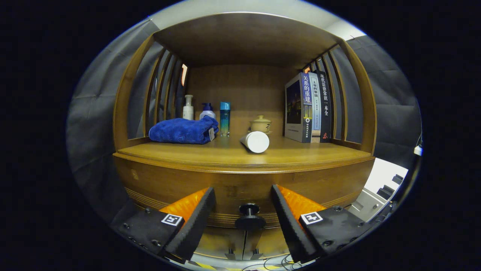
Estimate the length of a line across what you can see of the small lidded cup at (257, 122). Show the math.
True size ≈ 7.3 cm
Opposite edges: (250, 122), (270, 124)
Apparent size = √((270 − 250)² + (124 − 122)²) = 20 px
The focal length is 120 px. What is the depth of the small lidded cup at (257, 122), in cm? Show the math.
Depth = focal length × true size / apparent size = 120 × 7.3 / 20 = 43.8 cm
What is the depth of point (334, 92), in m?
0.280
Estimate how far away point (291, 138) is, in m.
0.411
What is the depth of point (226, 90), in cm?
49.8
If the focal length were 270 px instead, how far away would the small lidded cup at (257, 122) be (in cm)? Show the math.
Depth = focal length × true size / apparent size = 270 × 7.3 / 20 = 98.5 cm
